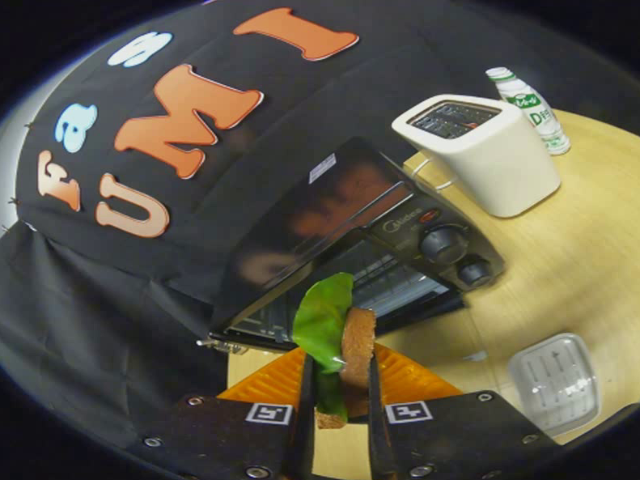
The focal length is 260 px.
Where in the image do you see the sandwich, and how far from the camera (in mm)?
[345,344], 119 mm

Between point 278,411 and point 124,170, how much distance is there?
3.030 ft

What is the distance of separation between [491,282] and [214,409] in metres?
0.294

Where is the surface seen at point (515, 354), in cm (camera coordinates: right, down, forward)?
(17.9, 11.8, 17.2)

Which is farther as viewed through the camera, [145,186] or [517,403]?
[145,186]

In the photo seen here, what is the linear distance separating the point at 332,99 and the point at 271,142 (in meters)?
0.206

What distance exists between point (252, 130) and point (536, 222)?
666 mm

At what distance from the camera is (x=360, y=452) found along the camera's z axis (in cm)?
23.7

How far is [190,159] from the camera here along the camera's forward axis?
0.676 m

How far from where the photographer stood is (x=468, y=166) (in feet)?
0.730

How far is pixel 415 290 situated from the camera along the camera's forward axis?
0.304m

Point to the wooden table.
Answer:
(592, 230)

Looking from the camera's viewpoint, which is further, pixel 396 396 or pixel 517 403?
pixel 517 403

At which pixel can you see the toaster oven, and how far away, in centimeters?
[365, 230], 18.7 centimeters

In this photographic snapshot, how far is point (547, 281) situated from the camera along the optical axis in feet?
0.632

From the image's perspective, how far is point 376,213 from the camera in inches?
7.22

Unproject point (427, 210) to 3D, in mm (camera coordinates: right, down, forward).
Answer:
(76, -25, 176)

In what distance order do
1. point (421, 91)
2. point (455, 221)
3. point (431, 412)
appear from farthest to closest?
point (421, 91)
point (455, 221)
point (431, 412)

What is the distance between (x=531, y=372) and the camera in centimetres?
14.7

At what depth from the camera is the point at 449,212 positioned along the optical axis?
0.178 meters
